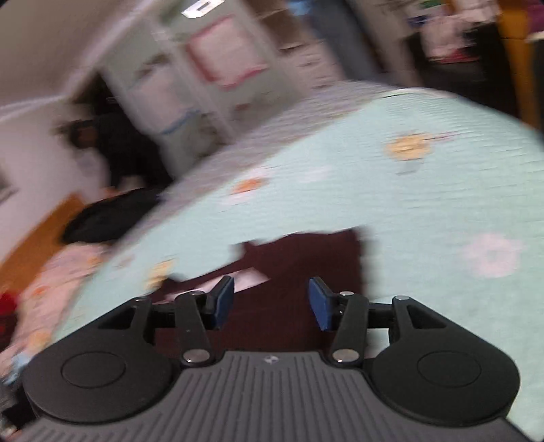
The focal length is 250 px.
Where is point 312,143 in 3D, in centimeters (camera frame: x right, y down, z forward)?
(8.2, -15.7, 50.0)

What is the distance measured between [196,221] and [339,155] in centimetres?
38.0

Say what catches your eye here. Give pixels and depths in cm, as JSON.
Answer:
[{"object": "printed flower", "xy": [408, 146], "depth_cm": 28.9}]

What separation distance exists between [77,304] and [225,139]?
1.90 m

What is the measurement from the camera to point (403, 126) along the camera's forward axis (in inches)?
12.92

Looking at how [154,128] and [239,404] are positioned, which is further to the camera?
[154,128]

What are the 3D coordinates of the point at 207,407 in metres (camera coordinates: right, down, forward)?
(-0.013, 0.037, 0.040)

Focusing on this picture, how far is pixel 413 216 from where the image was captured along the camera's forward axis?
21.4 centimetres

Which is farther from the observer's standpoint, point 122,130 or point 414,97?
point 122,130

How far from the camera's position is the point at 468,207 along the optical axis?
17.4 cm

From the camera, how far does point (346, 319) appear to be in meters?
0.07

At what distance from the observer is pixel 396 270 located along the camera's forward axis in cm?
18.9

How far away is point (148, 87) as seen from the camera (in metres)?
1.97

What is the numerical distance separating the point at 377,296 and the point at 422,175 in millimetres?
147

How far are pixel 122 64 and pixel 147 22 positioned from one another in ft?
1.59

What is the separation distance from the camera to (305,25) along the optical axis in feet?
5.55

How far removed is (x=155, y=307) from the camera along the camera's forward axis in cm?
8.6

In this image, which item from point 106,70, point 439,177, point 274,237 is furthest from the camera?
point 106,70
